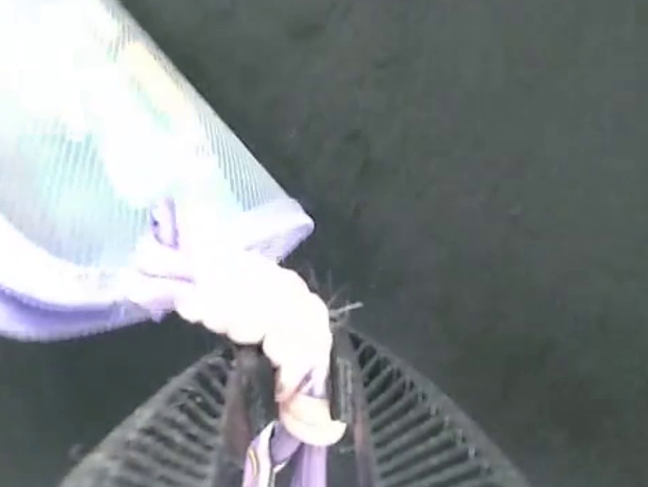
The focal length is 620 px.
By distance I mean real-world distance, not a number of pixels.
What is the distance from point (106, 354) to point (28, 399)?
0.033m

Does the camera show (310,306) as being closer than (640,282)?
Yes

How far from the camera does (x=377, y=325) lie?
0.260 metres

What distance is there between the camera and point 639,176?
28.0 centimetres

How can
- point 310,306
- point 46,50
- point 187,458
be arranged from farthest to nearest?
1. point 46,50
2. point 310,306
3. point 187,458

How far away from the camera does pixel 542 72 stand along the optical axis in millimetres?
281

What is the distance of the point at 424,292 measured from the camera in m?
0.264

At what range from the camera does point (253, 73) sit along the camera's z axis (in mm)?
268

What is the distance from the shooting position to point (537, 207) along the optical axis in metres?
0.273

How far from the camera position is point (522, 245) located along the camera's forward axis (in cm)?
27.1

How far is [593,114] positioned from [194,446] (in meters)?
0.249

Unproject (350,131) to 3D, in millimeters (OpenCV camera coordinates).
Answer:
(11, -48, 269)

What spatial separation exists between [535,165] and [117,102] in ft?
0.576

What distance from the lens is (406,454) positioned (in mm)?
97

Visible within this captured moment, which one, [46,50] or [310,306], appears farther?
[46,50]

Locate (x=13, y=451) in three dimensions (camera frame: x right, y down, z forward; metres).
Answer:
(-0.118, 0.079, 0.239)

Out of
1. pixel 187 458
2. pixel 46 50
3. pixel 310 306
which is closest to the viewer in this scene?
pixel 187 458

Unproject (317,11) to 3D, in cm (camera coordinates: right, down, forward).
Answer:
(-0.3, -10.0, 27.4)

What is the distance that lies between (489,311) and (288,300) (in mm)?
162

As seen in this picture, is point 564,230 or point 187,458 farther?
point 564,230

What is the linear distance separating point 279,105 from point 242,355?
0.167 m

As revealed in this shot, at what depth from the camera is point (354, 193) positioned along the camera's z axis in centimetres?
26.7

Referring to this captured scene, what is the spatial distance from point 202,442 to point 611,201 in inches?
9.34
